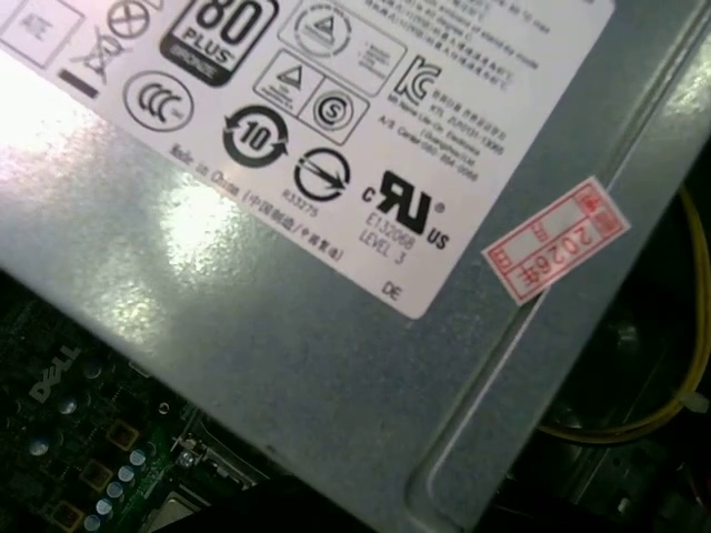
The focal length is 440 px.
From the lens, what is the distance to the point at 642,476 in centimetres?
18.7

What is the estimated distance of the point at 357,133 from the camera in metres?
0.047

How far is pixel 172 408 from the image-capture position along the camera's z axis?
0.181 m

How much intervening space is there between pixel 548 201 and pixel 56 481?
0.700 feet

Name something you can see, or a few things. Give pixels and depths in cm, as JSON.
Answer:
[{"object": "grey power supply", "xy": [334, 289], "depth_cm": 4.5}]

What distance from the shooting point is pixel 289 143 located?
4.7 cm

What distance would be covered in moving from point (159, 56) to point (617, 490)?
0.226m

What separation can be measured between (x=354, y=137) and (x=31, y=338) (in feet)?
0.646

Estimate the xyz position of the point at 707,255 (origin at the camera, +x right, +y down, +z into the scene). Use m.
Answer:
(0.092, -0.004, 0.113)

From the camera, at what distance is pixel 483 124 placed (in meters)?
0.047

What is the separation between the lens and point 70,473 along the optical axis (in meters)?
0.177

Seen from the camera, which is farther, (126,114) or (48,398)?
(48,398)

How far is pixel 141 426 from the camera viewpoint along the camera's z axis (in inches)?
7.06

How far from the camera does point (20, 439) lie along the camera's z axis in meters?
0.179

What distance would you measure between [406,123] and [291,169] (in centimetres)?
1.3

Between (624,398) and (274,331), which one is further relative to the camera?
(624,398)

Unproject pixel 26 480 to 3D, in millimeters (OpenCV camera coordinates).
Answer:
(-133, 84, 177)
